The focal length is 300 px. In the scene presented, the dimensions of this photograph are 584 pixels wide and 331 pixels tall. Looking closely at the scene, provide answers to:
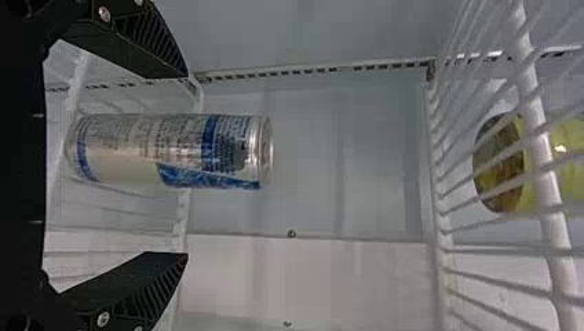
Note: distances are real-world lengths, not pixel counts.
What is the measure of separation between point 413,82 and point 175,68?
28.2 centimetres

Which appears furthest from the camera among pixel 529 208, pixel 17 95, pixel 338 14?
pixel 338 14

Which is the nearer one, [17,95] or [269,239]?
[17,95]

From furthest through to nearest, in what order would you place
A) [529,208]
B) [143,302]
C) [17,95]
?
[529,208], [143,302], [17,95]

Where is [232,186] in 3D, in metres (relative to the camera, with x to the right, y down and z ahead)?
(-0.044, 0.015, 0.202)

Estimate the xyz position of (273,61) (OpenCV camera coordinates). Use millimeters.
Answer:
(-26, -116, 339)

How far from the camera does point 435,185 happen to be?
0.956 ft

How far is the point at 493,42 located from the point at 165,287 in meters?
0.226

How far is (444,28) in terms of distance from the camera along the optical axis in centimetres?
27.5

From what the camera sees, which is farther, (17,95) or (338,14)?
(338,14)

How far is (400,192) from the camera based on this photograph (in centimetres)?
33.3

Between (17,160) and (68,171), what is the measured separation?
16.0 cm

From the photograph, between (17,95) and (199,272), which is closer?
(17,95)

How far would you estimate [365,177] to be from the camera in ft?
1.130

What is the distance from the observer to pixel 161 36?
0.459ft

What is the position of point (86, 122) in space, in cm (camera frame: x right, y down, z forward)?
(-14.4, -2.9, 20.3)

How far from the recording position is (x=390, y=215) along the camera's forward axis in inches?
12.96

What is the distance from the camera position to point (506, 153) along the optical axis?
157mm

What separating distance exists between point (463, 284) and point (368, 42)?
25.0 cm

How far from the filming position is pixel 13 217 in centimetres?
7.3

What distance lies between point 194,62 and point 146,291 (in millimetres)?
287

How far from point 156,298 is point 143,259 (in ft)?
0.105

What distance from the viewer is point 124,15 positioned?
0.117m
